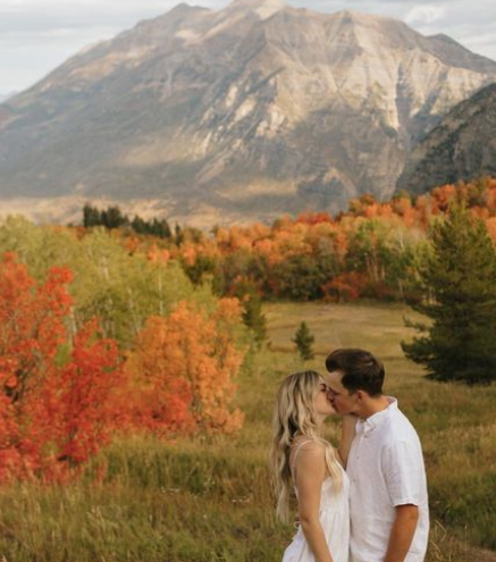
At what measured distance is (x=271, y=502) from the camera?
10.1 m

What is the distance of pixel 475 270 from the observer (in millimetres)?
36180

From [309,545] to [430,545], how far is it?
4.05 m

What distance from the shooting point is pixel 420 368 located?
205 feet

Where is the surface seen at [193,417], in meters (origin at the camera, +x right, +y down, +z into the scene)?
(-1.69, 4.26, 24.40)

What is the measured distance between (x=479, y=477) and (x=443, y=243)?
26262 mm

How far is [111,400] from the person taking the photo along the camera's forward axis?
1508cm

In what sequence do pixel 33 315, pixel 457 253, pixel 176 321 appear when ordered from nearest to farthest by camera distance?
pixel 33 315, pixel 176 321, pixel 457 253

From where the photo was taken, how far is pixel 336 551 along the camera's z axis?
4.33m

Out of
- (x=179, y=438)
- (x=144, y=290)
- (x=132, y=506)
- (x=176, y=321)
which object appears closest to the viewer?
(x=132, y=506)

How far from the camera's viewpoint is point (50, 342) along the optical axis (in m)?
13.8

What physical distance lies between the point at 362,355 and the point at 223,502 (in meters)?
6.25

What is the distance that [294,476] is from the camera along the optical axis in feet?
14.0

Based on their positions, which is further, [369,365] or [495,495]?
[495,495]

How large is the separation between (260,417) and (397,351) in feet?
147

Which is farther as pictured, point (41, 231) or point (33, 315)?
point (41, 231)

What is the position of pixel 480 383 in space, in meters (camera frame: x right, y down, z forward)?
(11.32, 4.97, 37.23)

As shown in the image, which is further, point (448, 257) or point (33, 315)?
point (448, 257)

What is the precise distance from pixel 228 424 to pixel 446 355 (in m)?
16.8

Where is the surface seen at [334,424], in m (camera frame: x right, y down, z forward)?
(2.74, 4.55, 24.59)

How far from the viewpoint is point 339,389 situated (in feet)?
14.7

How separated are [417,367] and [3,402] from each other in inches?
2122

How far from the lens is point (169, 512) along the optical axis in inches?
367
